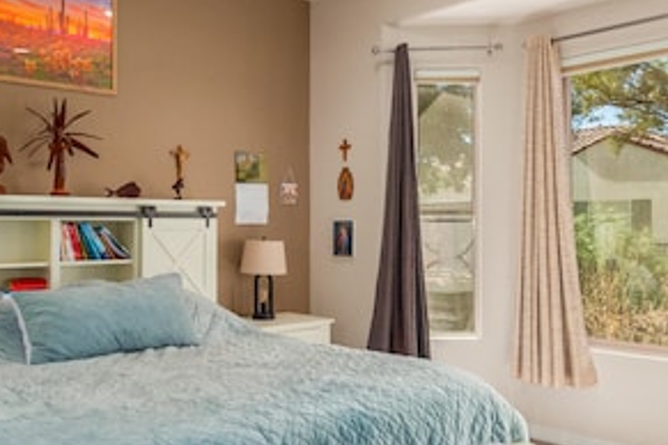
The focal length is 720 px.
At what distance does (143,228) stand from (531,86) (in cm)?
236

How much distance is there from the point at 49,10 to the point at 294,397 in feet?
8.40

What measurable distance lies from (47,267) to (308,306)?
1.95m

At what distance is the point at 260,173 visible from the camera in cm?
468

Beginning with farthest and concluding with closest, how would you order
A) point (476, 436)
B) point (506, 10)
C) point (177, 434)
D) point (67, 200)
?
point (506, 10) > point (67, 200) > point (476, 436) > point (177, 434)

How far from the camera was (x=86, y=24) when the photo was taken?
150 inches

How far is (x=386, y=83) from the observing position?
4.58 metres

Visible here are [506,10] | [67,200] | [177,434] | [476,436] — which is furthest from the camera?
[506,10]

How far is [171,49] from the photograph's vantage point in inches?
166

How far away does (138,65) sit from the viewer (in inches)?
160

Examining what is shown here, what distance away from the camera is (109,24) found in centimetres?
391

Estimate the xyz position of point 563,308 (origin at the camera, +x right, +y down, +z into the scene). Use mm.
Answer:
(1285, 487, 4127)

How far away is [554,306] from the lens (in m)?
4.11

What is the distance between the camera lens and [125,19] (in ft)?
13.1

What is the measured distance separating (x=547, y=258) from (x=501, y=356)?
2.36 feet

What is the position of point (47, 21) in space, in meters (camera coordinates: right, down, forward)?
(-1.48, -1.03, 3.66)

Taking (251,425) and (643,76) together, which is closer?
(251,425)

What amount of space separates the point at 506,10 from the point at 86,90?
241cm

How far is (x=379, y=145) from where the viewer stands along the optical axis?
4595 millimetres

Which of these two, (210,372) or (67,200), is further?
(67,200)

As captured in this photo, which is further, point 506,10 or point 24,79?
point 506,10

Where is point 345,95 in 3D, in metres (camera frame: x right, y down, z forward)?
(0.07, -0.84, 4.79)

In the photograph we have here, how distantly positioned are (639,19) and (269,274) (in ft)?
8.11
